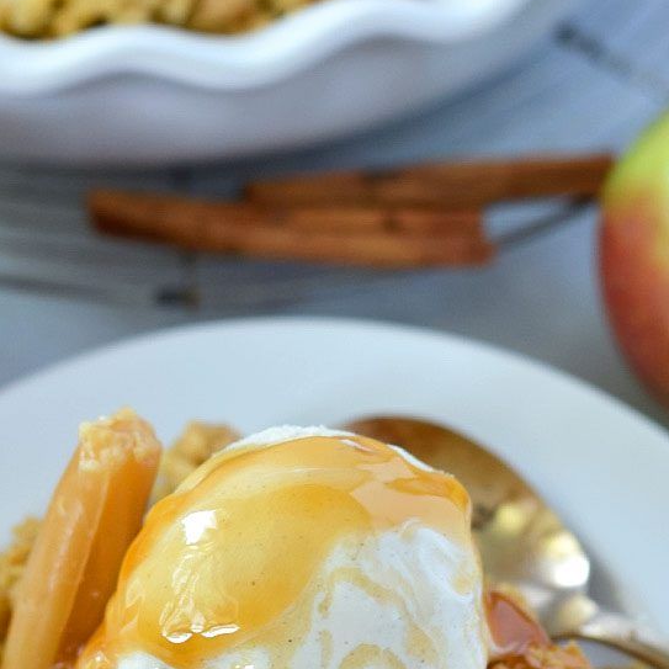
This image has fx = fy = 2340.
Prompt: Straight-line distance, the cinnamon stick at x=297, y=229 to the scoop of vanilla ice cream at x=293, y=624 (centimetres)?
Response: 14.0 cm.

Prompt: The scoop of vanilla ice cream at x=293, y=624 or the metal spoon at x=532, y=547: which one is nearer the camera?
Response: The scoop of vanilla ice cream.

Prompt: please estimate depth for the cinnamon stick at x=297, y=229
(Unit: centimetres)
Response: 42.4 cm.

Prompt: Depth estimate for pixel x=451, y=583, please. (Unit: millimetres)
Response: 305 mm.

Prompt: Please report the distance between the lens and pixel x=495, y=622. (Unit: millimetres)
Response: 322 mm.

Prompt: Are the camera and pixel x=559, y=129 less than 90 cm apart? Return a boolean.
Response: True

